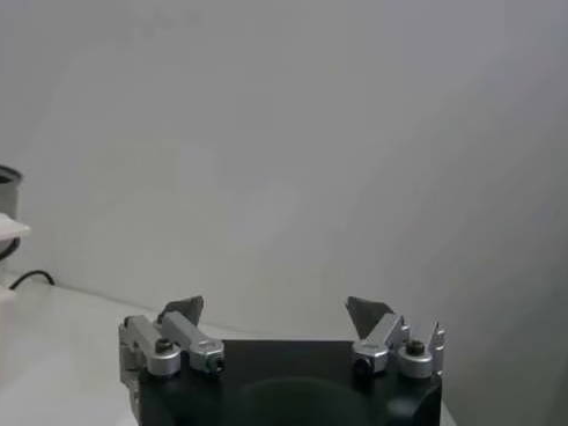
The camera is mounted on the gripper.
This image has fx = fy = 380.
What's the z-distance of pixel 204,354 from the camera?

approximately 140 millimeters

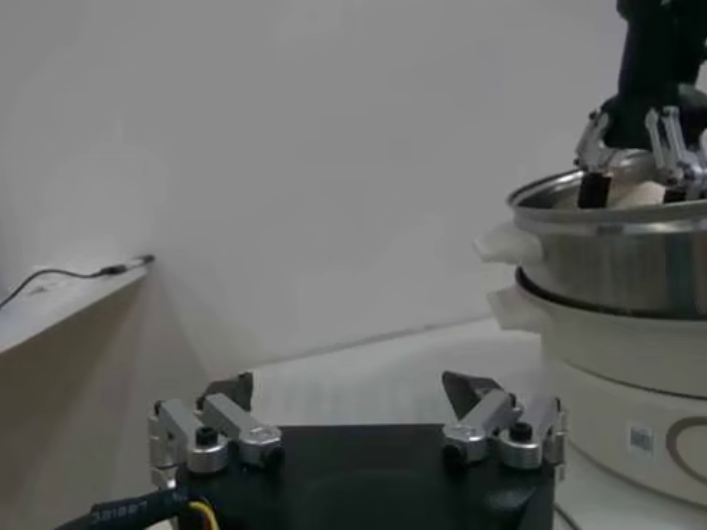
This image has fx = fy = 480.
What's the z-distance of pixel 457,274 from the camera?

approximately 766 millimeters

